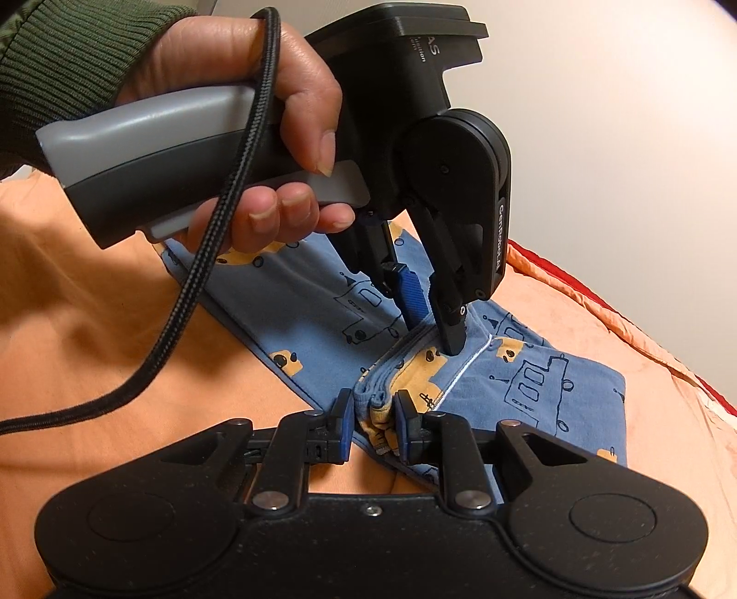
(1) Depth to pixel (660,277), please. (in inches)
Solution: 33.3 in
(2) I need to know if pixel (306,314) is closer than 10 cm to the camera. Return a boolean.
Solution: false
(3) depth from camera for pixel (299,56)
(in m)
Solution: 0.094 m
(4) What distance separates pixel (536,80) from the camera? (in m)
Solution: 0.744 m
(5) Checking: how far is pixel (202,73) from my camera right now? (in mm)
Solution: 89 mm
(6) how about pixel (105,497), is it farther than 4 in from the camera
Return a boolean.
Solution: false
